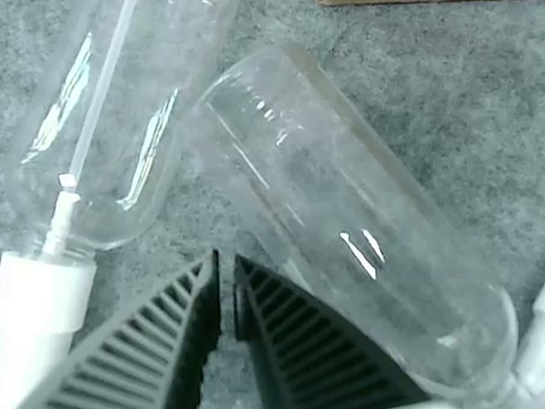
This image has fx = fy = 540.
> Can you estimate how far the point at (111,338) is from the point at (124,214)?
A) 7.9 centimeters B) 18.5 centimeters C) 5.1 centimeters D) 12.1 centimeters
A
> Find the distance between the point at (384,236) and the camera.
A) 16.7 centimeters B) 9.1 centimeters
A
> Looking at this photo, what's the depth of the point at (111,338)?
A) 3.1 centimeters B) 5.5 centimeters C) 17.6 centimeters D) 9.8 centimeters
D
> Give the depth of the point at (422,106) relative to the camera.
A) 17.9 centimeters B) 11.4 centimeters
A
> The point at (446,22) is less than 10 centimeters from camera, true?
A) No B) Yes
A
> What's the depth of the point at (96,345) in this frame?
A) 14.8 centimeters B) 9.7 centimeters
B
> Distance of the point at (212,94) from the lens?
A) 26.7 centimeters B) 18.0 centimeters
B
